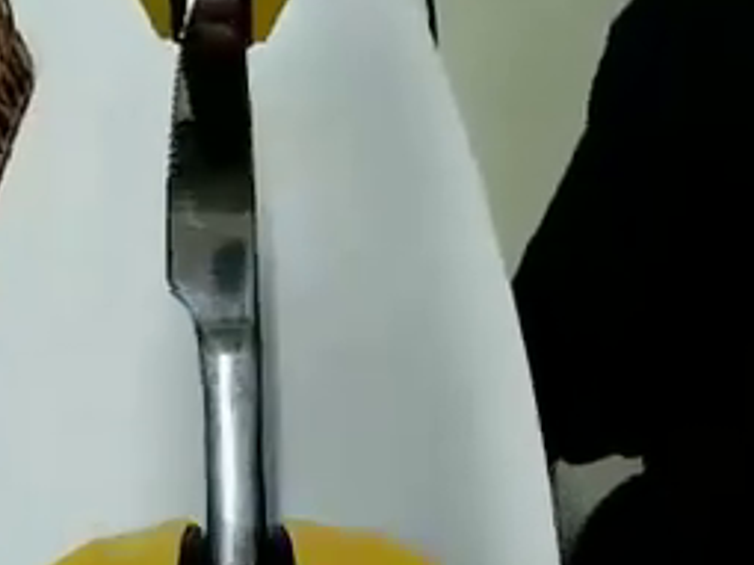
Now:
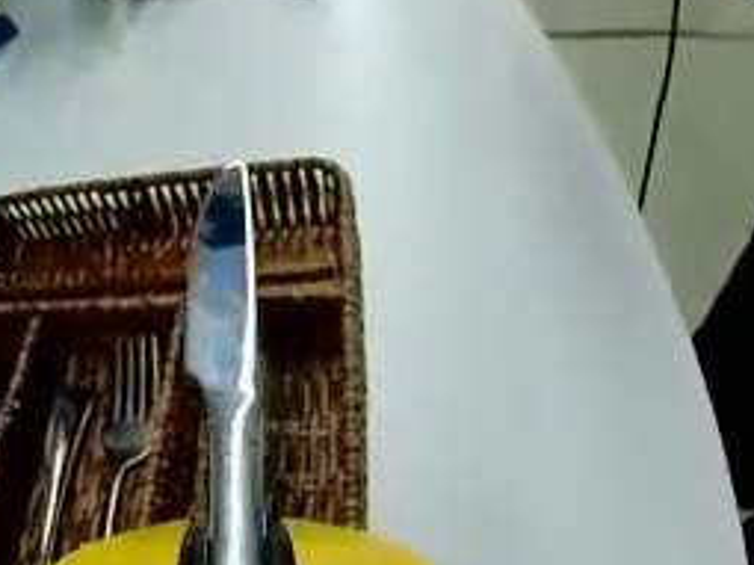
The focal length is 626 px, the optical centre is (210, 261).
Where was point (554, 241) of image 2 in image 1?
[302, 78]
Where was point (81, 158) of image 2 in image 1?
out of view
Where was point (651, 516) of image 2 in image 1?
[392, 488]
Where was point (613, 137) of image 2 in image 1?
[501, 67]
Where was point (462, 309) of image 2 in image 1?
[141, 155]
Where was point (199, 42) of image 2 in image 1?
out of view
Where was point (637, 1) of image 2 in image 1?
out of view
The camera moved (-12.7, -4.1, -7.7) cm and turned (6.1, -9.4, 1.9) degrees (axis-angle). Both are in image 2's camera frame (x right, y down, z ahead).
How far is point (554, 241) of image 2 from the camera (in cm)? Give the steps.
Same point in image 1: (302, 78)
Lens distortion: too large to triangulate
Depth by eye ≈ 33.7 cm
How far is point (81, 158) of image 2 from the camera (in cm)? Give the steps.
Same point in image 1: out of view, so can't triangulate
Depth by eye ≈ 51.3 cm
